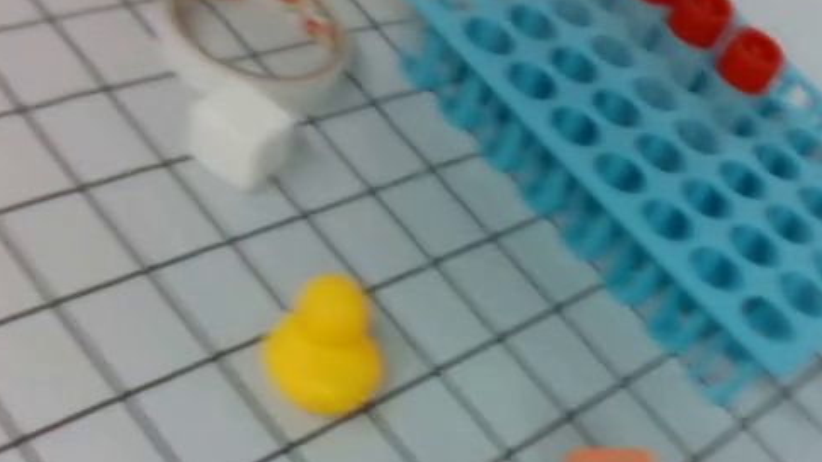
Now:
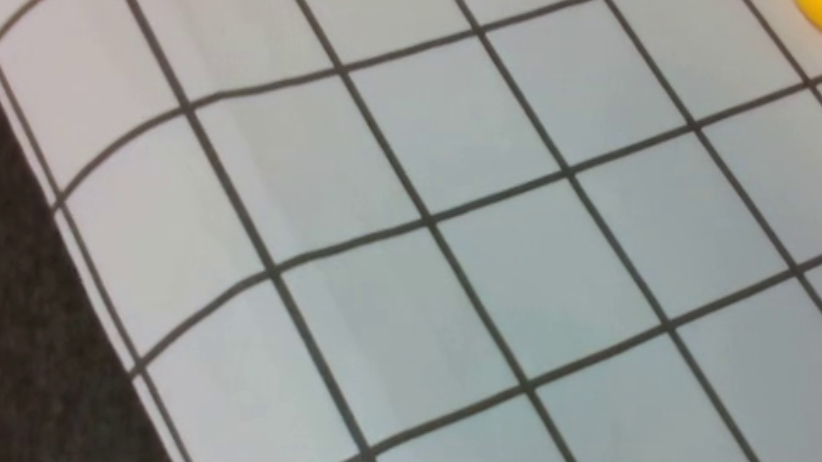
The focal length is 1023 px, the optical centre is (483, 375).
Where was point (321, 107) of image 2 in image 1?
out of view
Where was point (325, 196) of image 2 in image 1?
out of view
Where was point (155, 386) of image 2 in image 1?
out of view
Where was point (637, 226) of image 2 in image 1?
out of view
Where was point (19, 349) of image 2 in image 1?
out of view
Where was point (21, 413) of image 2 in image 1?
out of view
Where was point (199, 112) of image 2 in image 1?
out of view
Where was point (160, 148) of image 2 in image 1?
out of view
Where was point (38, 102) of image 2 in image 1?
out of view
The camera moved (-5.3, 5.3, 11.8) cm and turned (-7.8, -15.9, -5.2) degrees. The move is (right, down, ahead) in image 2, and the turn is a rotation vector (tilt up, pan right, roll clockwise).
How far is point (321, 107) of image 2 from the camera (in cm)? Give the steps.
Match in image 1: out of view, so can't triangulate
Estimated depth ≈ 25.0 cm
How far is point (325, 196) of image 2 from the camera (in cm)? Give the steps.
Match in image 1: out of view, so can't triangulate
Estimated depth ≈ 24.0 cm
